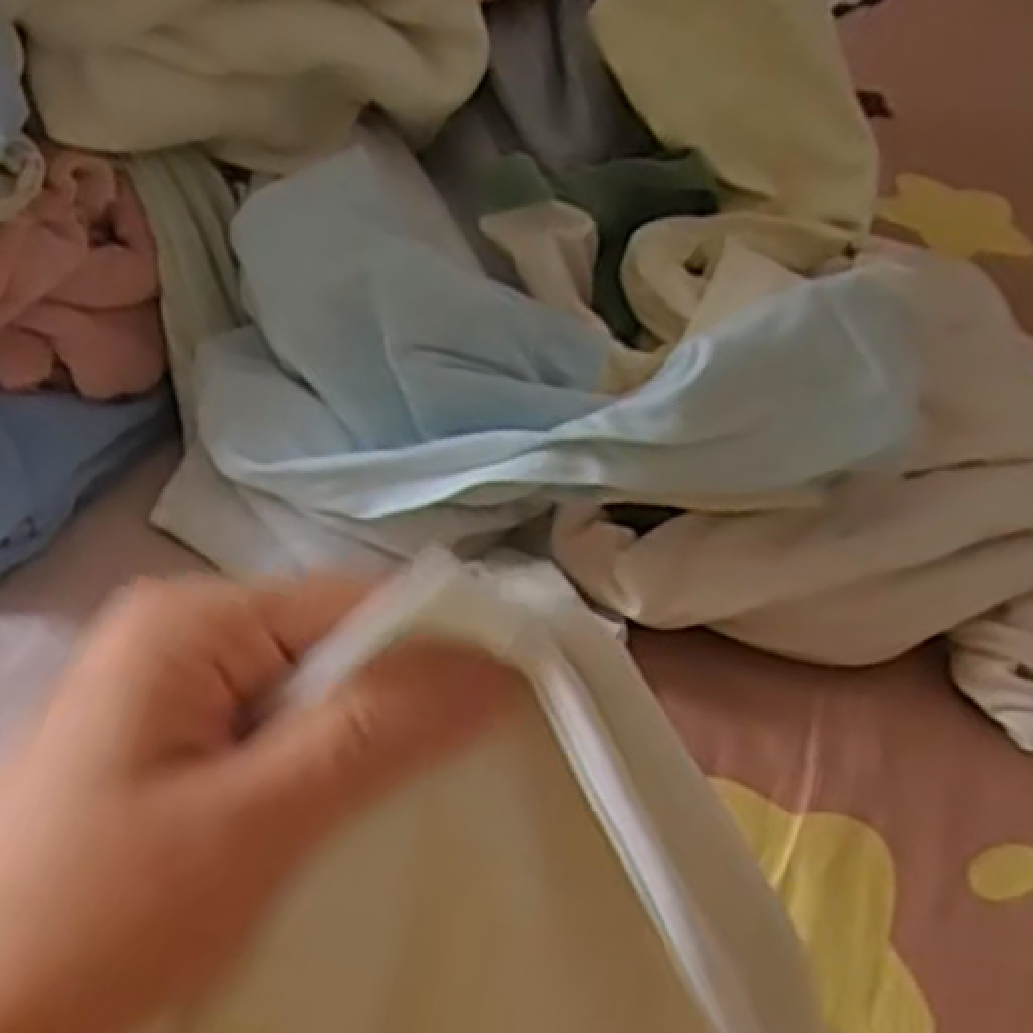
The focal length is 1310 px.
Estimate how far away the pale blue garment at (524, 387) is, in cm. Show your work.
Edges: (233, 240), (911, 434)
True size ≈ 27.6 cm
Apparent size = √((911 - 233)² + (434 - 240)²) = 705 px
Distance = focal length × true size / apparent size = 1310 × 27.6 / 705 = 51.3 cm
